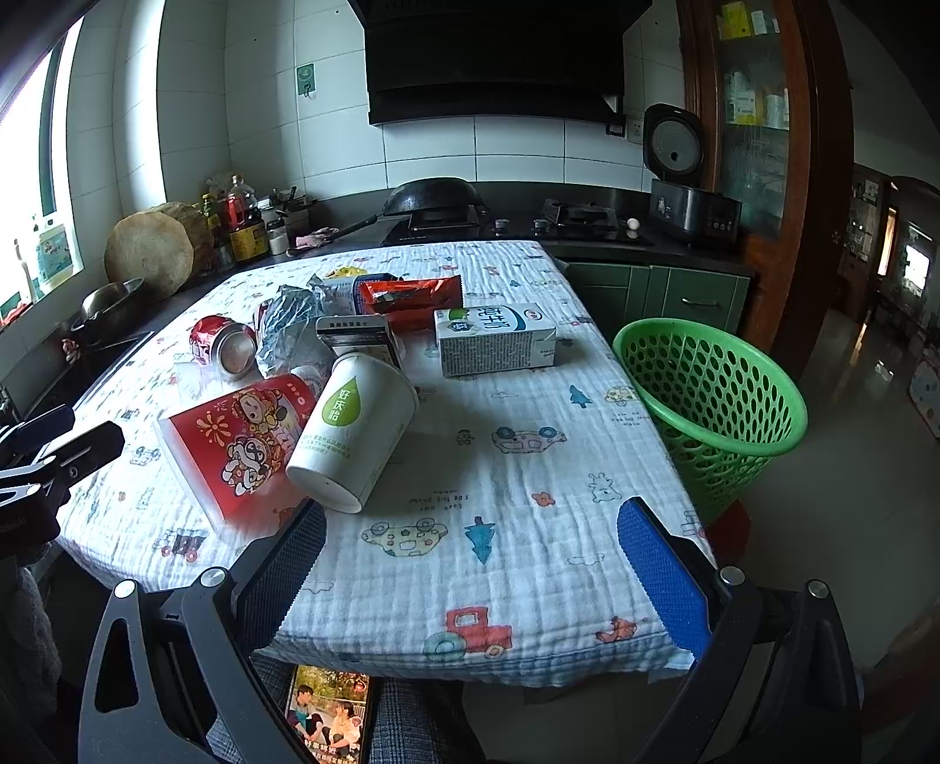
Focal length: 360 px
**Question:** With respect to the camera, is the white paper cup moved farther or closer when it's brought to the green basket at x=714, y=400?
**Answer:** farther

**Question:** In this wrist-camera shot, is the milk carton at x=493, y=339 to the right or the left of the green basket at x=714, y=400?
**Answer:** left

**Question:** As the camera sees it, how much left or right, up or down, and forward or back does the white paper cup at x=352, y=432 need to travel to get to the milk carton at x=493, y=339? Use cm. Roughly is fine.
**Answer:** 9 centimetres right, 7 centimetres up and 12 centimetres forward

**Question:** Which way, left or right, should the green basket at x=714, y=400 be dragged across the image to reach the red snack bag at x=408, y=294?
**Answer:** left

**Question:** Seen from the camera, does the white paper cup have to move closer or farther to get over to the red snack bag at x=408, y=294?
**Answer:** farther

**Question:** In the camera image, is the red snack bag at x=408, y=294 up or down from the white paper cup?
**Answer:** up

